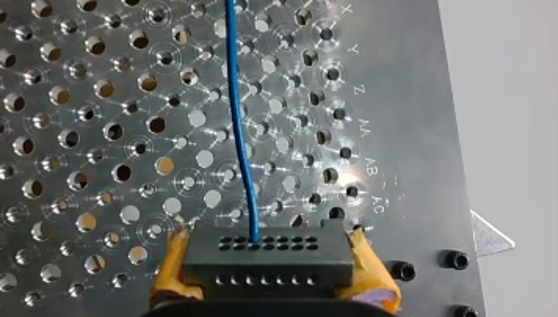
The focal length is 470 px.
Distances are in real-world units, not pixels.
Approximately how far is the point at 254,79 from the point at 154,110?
5.1cm

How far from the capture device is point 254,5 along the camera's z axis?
234 millimetres

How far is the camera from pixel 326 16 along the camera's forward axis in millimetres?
241

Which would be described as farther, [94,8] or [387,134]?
[387,134]

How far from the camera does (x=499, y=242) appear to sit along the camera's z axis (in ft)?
0.898

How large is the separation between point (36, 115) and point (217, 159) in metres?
0.085

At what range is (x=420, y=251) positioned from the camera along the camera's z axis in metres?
0.247

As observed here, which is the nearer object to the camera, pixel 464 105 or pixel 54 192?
pixel 54 192

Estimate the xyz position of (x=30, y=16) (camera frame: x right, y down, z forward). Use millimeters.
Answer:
(-113, -64, 215)

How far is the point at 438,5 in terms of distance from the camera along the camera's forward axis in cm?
25.0

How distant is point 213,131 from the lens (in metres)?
0.229

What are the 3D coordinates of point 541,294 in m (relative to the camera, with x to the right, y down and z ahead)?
(0.154, 0.080, 0.280)

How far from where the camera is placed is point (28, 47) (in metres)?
0.215

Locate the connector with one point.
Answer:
(268,256)

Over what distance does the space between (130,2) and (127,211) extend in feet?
0.323

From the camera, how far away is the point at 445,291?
0.818 ft

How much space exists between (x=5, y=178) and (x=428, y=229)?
8.19 inches

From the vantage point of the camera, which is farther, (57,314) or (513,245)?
(513,245)
